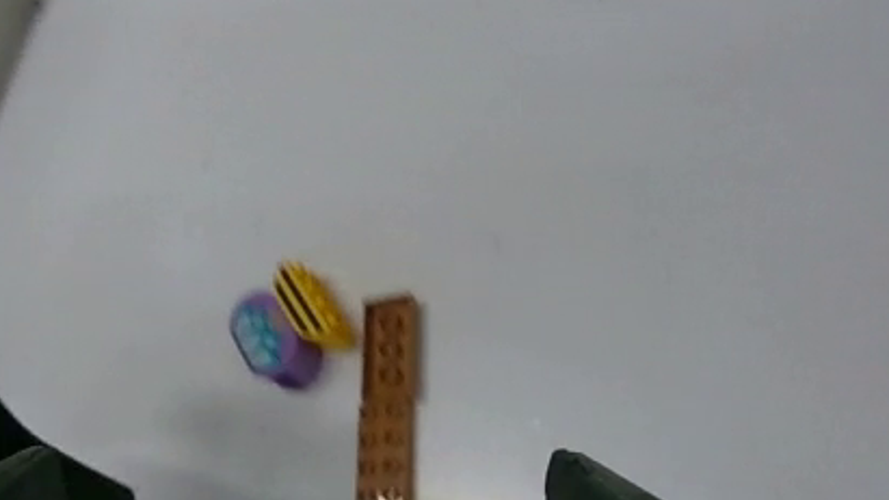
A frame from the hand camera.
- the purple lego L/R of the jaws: left
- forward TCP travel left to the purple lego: 9.9 inches
